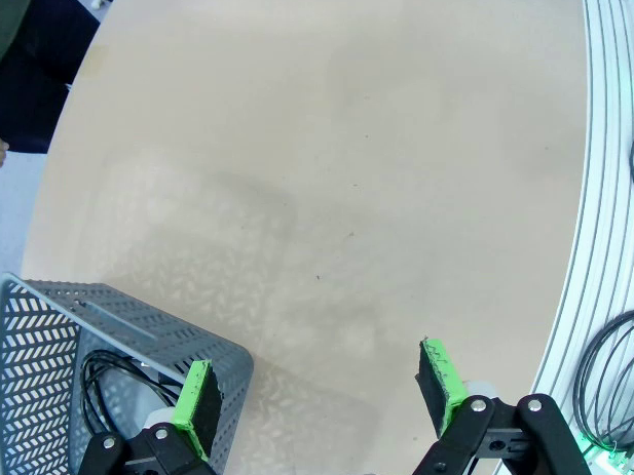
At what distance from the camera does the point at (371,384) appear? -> It's roughly 12.2 in from the lens.
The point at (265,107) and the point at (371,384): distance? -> 10.7 in
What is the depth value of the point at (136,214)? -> The point at (136,214) sits about 13.7 in away.
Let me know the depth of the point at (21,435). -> Somewhere near 10.4 in.
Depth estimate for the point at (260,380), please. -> Its depth is about 12.7 in.
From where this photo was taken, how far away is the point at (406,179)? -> That's 12.3 in.
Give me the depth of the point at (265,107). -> It's roughly 13.1 in from the lens.
